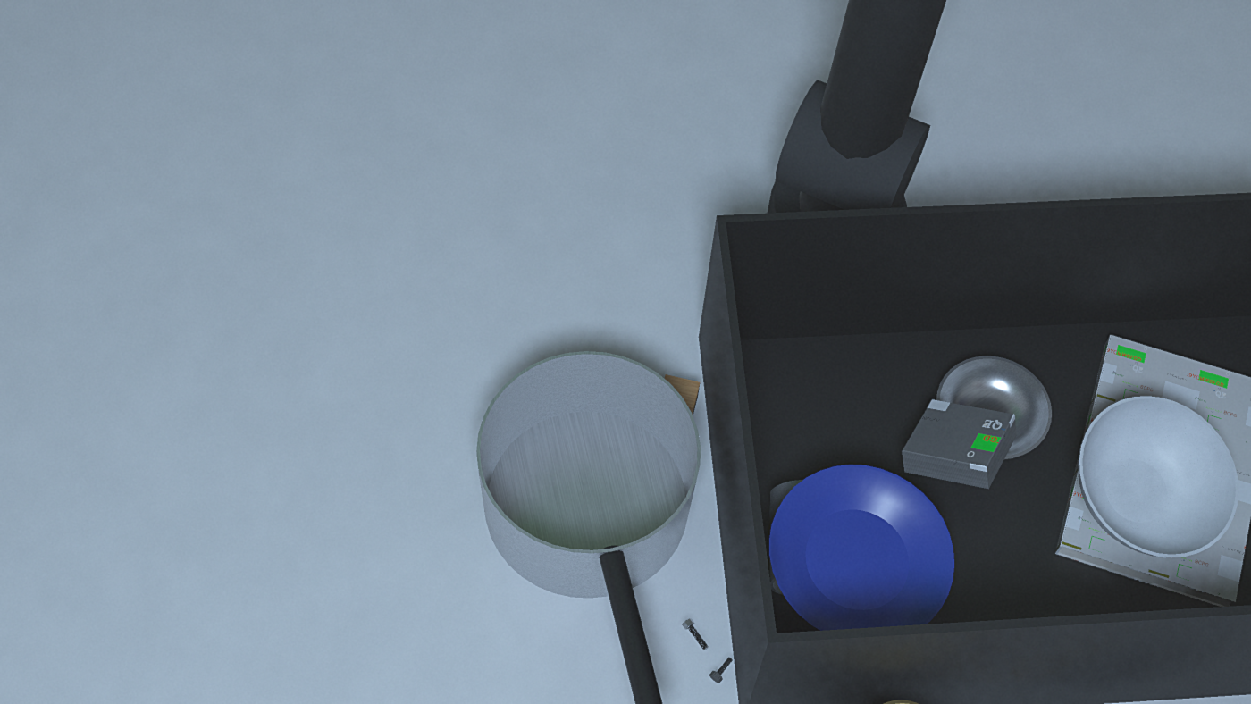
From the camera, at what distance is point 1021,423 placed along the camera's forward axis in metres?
1.697

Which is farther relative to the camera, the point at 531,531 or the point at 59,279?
the point at 59,279

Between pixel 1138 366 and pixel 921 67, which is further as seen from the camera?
pixel 1138 366

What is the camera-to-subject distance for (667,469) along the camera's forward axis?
5.458 ft

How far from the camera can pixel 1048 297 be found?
5.602 feet

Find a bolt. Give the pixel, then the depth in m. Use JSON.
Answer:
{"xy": [694, 632], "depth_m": 1.581}

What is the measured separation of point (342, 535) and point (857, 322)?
0.543 meters

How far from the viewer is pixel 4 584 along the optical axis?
5.206 ft

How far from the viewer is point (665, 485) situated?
165.5 cm

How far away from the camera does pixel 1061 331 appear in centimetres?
175.5

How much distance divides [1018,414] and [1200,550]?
222mm

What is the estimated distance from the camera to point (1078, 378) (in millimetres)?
1730

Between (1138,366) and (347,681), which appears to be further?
(1138,366)

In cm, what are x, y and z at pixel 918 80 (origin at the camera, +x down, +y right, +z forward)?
(-24.8, 26.7, 158.7)

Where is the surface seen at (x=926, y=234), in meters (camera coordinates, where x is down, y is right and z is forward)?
(-0.108, 0.275, 1.589)

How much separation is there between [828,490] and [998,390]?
0.834 feet

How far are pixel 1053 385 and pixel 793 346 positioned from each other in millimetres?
261

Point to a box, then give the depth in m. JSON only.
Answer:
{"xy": [960, 443], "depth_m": 1.601}

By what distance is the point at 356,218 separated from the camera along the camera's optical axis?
1.794 m
